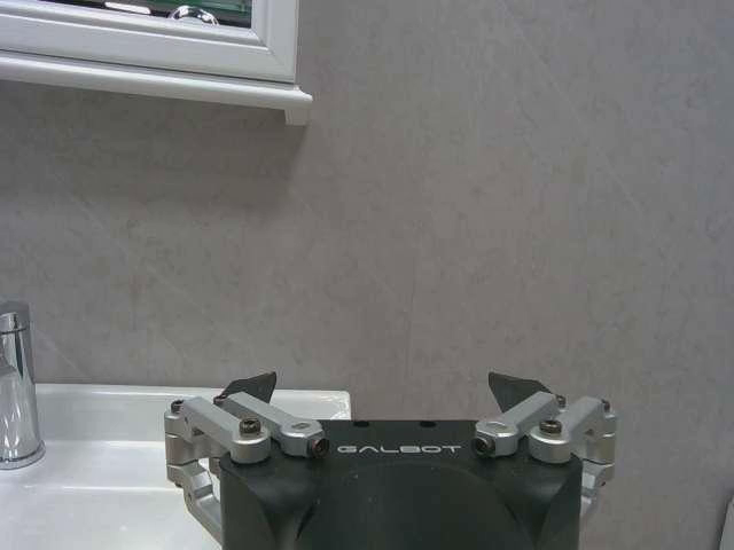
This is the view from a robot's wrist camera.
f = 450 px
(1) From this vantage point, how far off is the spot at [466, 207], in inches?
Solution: 24.9
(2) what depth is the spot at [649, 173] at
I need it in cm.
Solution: 64.8
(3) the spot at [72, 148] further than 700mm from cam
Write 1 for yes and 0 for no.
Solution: 0
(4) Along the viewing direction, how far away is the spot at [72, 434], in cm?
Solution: 57.6
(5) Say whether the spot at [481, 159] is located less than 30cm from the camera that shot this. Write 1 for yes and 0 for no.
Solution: 0
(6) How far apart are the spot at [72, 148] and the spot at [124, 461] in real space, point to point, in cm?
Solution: 39.5
